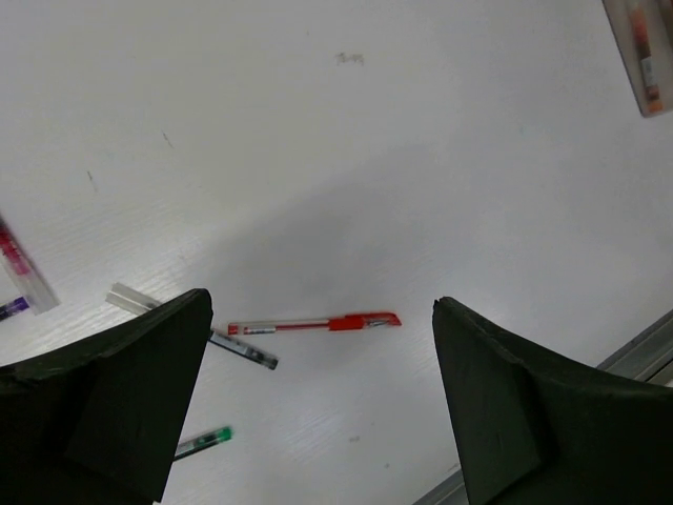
- The green-tipped pen seen at <205, 443> — depth?
1) 8.2 cm
2) 64.2 cm
3) 16.3 cm
4) 32.4 cm
- 4
- Estimate the distance between the camera and the loose red pen seen at <317, 323>.
1) 35.2 cm
2) 21.5 cm
- 1
- Check the photo: how much farther is the dark pen seen at <244, 352> than pixel <79, 485>?
1) 55.2 cm
2) 25.4 cm
- 2
- Tell me the distance from the viewpoint to pixel <287, 309>.
1) 34.8 cm
2) 24.1 cm
3) 11.5 cm
4) 16.7 cm
- 1
- Give the depth of pixel <86, 35> relative to the camera.
1) 31.5 cm
2) 14.9 cm
- 1
- Roughly how far is the loose red pen seen at <317, 323> from the dark pen seen at <244, 352> in the actual scene?
1) 11.9 cm
2) 6.4 cm
- 2
- So how far away from us is pixel <411, 356> in this picture?
1) 37.6 cm
2) 18.8 cm
- 1
- Pixel <79, 485> is how far from the green-tipped pen seen at <205, 443>?
1) 15.0 cm
2) 27.1 cm
3) 49.0 cm
- 2
